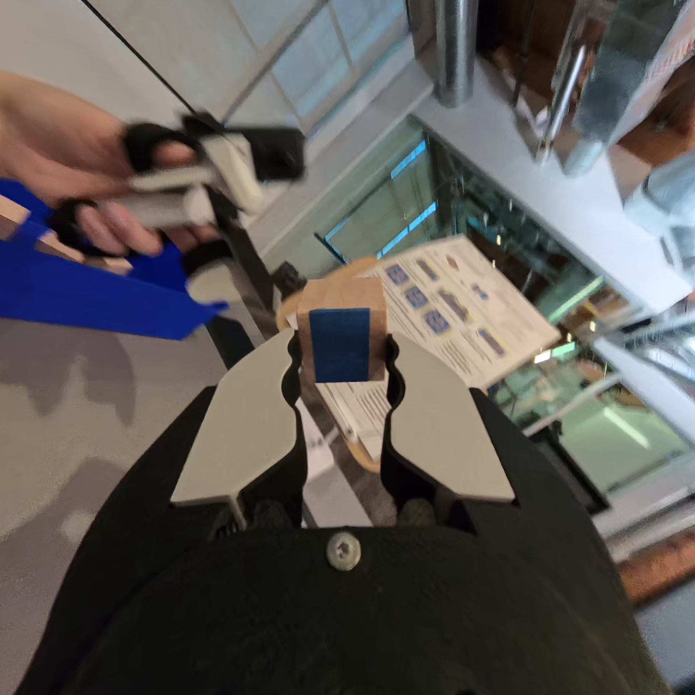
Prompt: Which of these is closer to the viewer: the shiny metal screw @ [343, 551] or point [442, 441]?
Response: The shiny metal screw @ [343, 551].

